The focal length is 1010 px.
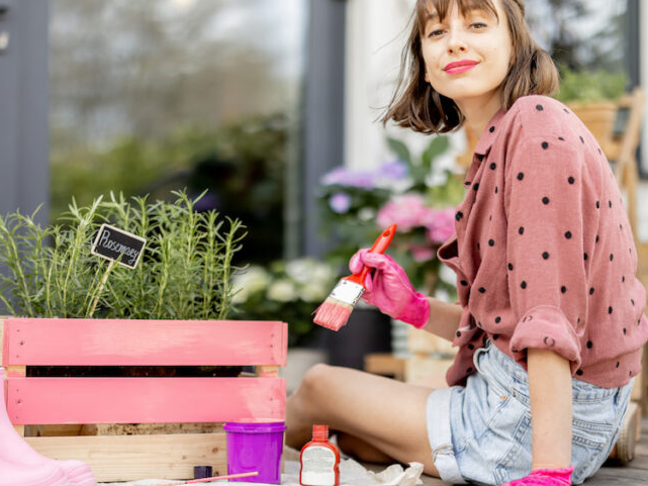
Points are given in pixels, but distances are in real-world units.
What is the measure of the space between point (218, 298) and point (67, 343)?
0.32 metres

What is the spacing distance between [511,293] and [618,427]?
0.37m

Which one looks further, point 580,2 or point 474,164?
point 580,2

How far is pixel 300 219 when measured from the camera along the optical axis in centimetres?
366

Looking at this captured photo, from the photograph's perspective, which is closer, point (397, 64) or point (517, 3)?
point (517, 3)

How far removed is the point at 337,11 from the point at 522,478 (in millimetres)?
2516

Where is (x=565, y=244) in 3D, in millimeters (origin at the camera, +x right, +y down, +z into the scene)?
(355, 2, 1490)

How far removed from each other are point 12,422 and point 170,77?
211cm

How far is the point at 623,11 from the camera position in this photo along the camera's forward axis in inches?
160

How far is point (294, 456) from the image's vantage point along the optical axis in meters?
2.01

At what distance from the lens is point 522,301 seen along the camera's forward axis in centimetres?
148

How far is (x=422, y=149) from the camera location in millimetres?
3530

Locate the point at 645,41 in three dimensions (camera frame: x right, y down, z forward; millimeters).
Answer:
(1274, -797, 4026)

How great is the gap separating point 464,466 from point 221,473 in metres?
0.41

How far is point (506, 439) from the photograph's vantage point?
5.39ft

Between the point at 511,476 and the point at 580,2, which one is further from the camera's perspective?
the point at 580,2

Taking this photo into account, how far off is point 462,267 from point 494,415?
0.82ft

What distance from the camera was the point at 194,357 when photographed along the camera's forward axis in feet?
5.39

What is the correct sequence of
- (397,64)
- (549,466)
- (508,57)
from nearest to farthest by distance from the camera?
(549,466)
(508,57)
(397,64)

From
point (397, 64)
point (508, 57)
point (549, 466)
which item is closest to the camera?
point (549, 466)

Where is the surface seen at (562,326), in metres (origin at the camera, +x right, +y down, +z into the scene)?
(0.34, 0.12, 1.43)

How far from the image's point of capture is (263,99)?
3640mm

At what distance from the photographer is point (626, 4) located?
4062mm
